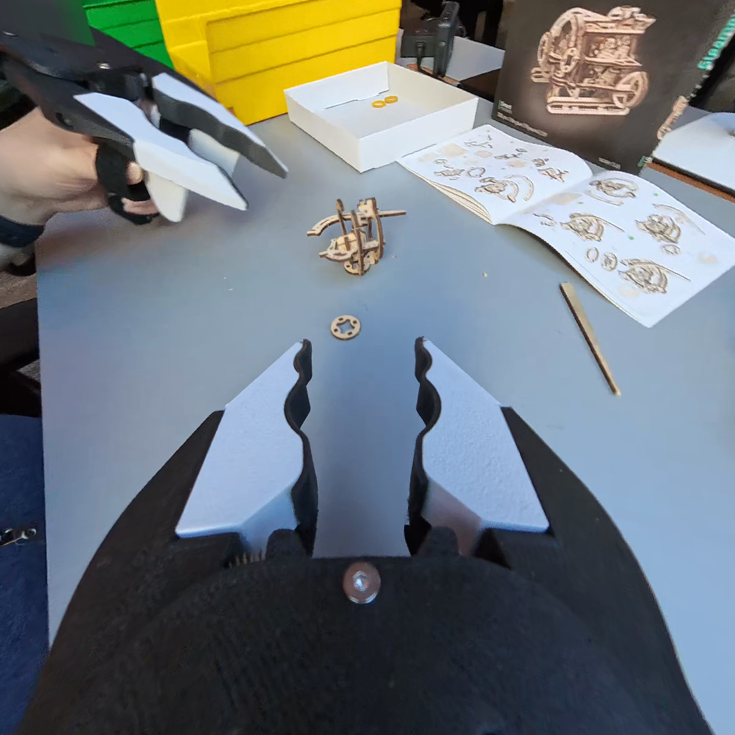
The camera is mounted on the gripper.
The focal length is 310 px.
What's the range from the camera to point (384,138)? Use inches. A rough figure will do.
13 in
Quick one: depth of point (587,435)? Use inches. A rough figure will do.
7 in
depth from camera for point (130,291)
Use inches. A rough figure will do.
10 in
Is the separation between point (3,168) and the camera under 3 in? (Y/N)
N
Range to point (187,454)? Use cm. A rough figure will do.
8 cm
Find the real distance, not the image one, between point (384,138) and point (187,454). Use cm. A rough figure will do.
38 cm
